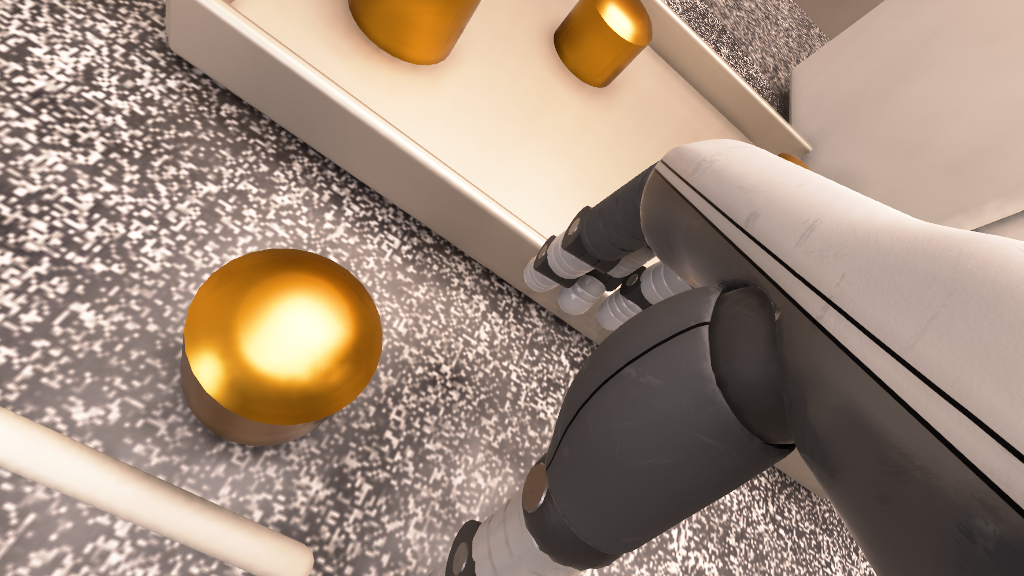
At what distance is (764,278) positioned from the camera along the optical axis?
98mm

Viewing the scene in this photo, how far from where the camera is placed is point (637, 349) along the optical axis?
0.11 meters

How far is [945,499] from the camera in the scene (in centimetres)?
6.3

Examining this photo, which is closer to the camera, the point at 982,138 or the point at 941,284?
the point at 941,284

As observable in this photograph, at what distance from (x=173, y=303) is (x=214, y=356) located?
0.09 m

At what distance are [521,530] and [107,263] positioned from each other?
0.24m

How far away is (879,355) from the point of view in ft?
0.24

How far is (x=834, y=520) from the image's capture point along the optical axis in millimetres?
478

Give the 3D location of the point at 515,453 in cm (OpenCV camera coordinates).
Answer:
(0.2, 10.6, 33.0)

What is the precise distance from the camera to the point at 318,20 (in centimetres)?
36.0

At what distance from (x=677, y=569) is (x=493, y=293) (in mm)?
234

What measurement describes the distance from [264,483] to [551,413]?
18.2 cm

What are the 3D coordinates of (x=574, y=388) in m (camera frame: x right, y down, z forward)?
(0.015, 0.024, 0.122)

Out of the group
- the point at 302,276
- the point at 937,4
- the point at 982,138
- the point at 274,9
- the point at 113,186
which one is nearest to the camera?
the point at 302,276

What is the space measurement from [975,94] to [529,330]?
0.48 metres

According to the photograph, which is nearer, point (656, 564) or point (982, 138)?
point (656, 564)

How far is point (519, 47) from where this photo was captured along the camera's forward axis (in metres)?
0.47

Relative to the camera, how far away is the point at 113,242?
25.7 cm

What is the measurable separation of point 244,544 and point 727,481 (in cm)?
22.2

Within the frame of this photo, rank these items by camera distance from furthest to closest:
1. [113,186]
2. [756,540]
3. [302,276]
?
[756,540]
[113,186]
[302,276]

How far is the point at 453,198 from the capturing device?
32.3 cm

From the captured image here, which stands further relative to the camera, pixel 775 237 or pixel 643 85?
pixel 643 85

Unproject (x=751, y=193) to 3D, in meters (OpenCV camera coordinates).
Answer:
(0.053, -0.021, 0.114)
